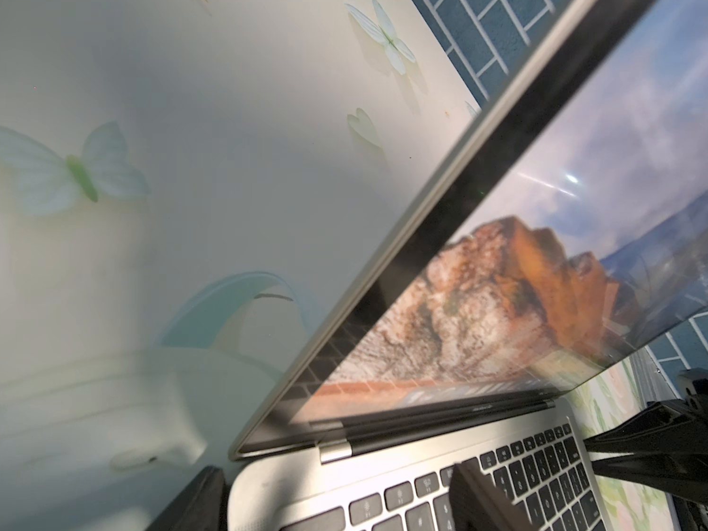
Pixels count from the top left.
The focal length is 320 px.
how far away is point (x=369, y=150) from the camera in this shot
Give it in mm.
230 millimeters
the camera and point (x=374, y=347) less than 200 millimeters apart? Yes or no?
yes
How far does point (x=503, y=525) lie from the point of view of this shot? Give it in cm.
6.2 centimeters
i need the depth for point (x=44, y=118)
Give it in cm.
10.2 centimeters
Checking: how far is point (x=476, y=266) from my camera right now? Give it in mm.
73 millimeters
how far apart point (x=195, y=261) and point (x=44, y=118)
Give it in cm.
6.2 centimeters
